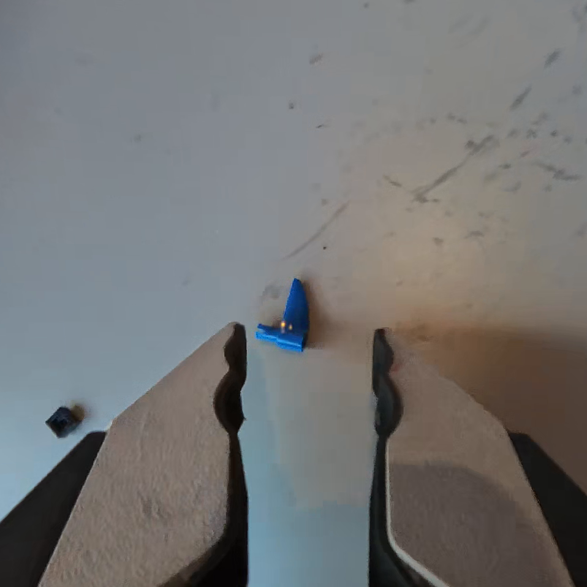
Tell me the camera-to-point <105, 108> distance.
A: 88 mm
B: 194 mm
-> B
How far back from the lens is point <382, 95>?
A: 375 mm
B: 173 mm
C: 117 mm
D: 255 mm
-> B
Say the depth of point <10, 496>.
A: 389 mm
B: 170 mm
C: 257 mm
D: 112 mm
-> B
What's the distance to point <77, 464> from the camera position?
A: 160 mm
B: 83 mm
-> B
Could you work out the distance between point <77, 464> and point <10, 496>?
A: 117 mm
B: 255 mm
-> A
